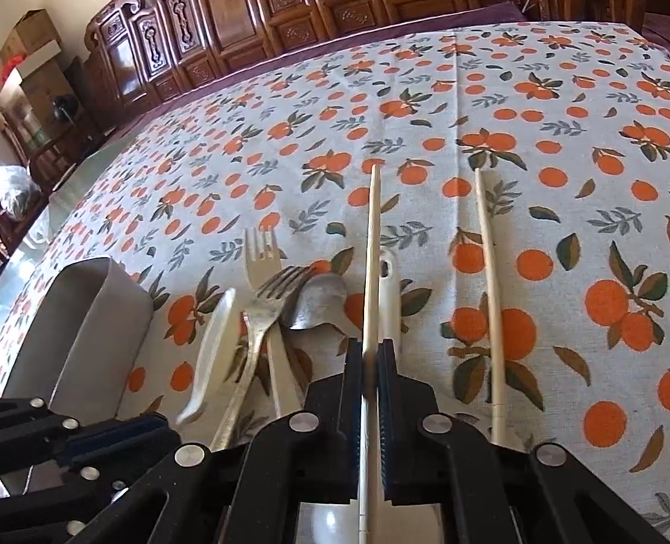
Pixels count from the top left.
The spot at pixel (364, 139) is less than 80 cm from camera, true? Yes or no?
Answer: Yes.
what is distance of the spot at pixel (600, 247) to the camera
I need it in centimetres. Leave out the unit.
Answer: 16.6
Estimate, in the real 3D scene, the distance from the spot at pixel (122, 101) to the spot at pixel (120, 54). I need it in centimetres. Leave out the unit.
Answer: 26.8
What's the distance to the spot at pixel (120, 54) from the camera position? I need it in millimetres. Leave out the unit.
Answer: 1371
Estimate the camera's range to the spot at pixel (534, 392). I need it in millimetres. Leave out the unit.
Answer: 139
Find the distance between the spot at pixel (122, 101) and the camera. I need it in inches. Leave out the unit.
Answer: 61.2
